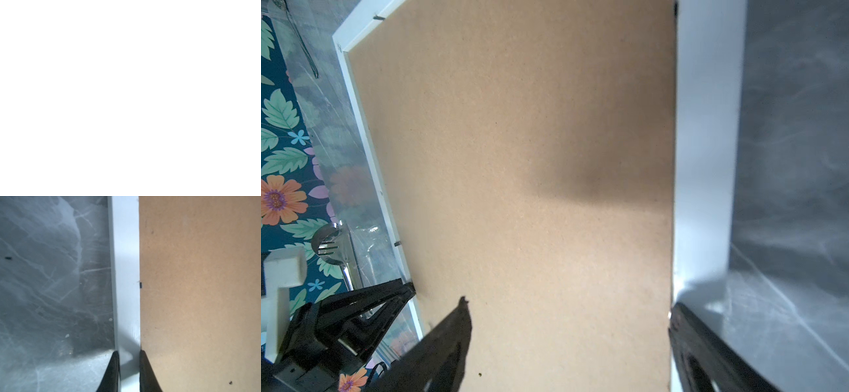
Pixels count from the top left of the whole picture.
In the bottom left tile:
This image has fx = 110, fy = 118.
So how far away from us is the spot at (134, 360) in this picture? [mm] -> About 86 mm from the camera.
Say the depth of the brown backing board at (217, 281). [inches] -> 4.0 in or so.
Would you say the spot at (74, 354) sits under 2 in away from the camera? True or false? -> False
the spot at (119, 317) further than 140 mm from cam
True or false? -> False
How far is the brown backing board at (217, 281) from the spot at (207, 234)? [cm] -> I'd say 4.0 cm.
